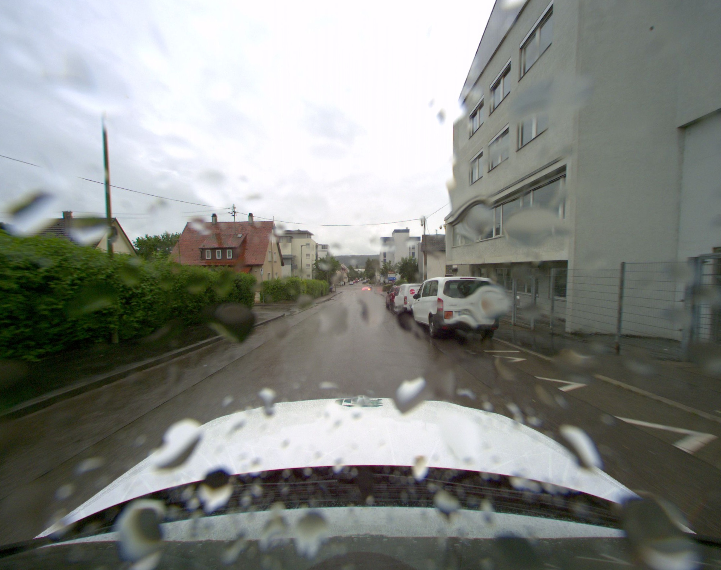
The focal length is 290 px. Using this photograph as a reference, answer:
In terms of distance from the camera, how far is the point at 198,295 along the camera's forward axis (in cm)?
1047

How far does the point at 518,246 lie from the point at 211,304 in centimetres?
1480

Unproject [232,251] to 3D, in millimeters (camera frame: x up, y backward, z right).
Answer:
(3571, -31347, -13904)

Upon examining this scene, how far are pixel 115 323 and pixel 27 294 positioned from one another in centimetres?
203

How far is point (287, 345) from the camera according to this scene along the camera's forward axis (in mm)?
7947

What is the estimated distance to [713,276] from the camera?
29.7 feet

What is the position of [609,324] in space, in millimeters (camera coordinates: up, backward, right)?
(-1397, -10605, 8844)

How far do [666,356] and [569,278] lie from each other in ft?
16.2

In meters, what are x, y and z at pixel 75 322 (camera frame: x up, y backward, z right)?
(-0.79, -6.16, -6.16)

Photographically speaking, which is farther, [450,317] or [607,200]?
[607,200]

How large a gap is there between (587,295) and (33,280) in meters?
15.2

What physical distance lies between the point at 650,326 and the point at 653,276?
170cm

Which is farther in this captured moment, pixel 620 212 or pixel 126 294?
pixel 620 212

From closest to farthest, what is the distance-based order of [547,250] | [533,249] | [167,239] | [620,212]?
[620,212], [547,250], [533,249], [167,239]

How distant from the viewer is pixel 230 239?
3295 cm

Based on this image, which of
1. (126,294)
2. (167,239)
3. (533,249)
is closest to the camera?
(126,294)

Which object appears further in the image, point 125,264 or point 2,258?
point 125,264

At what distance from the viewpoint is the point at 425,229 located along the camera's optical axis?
1170 inches

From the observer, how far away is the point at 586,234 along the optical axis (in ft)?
34.8

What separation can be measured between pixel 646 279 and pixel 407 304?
865 centimetres

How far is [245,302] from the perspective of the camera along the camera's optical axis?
50.0 ft

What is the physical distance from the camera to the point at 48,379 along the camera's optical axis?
572cm

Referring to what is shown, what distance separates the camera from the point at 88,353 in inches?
257
